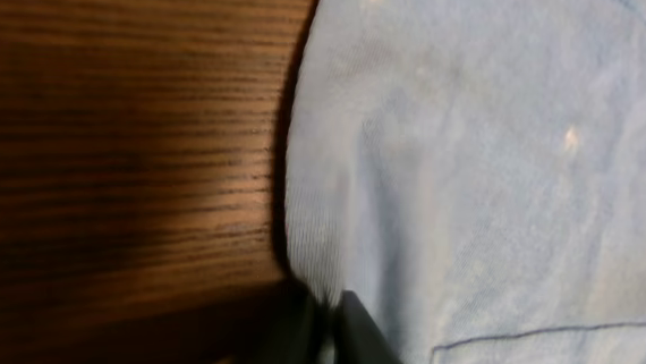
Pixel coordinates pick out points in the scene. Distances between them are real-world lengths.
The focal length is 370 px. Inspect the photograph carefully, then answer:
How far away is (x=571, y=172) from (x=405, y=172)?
73 millimetres

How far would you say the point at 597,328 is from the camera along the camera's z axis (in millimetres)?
142

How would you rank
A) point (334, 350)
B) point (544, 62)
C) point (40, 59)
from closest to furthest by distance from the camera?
point (40, 59) < point (334, 350) < point (544, 62)

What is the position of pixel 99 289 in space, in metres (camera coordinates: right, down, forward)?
(-0.050, 0.024, 0.083)

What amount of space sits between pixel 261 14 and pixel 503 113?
0.081 meters

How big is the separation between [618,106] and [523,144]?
0.169ft

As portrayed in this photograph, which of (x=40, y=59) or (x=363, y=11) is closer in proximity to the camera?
(x=40, y=59)

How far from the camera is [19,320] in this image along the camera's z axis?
0.078m

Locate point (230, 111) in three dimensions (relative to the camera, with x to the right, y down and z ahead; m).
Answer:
(-0.023, -0.017, 0.090)

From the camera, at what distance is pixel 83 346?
0.272ft

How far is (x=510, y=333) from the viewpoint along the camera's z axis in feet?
0.415

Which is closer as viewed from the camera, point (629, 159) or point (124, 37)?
point (124, 37)

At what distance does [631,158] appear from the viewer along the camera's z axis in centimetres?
14.3

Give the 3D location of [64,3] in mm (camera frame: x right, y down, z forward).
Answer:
(-54, -37, 76)

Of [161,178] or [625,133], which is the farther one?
[625,133]

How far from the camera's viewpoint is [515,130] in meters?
0.120

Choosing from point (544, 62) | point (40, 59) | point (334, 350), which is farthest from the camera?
point (544, 62)

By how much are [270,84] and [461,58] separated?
5.8 centimetres

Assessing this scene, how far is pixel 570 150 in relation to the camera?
0.431 feet

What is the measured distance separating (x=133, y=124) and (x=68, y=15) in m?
0.025

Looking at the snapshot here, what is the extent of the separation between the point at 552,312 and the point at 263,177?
0.116 m

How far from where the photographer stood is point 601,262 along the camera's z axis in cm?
14.0

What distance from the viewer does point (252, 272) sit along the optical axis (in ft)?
0.310
